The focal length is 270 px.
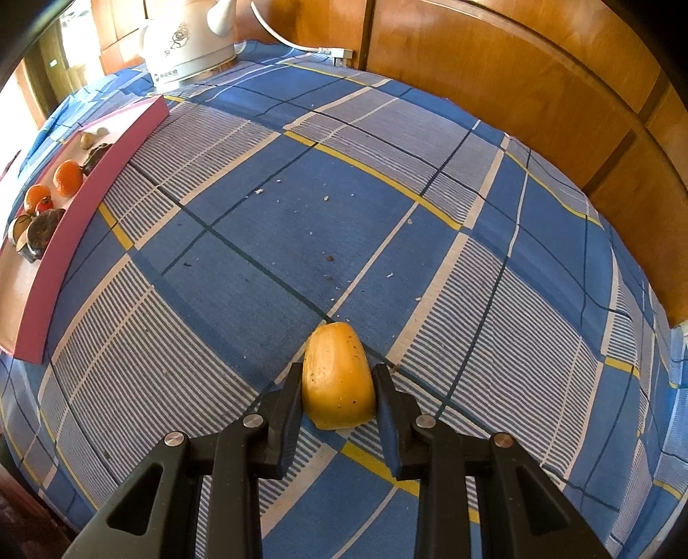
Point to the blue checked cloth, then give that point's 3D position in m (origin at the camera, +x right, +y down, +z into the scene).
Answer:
(267, 241), at (-0.043, -0.035, 0.151)

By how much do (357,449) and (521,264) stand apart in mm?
169

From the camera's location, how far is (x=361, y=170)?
181 mm

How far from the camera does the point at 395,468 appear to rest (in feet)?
0.22

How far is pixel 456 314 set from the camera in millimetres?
143

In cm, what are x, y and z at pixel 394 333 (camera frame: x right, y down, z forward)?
(2.9, 1.8, 13.6)

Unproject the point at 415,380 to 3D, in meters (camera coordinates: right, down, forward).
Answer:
(0.039, 0.041, 0.127)

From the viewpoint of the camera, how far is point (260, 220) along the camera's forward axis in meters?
0.16

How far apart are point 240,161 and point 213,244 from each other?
0.08 meters

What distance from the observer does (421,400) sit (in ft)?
0.40

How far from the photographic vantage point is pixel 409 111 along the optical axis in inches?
8.96

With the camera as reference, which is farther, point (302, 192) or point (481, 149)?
point (481, 149)

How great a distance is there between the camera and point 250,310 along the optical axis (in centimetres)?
13.4

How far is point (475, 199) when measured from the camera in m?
0.18

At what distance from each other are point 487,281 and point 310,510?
0.552ft

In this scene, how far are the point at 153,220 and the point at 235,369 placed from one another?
0.412 feet

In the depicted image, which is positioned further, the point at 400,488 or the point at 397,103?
the point at 397,103

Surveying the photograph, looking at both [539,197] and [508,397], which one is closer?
[508,397]
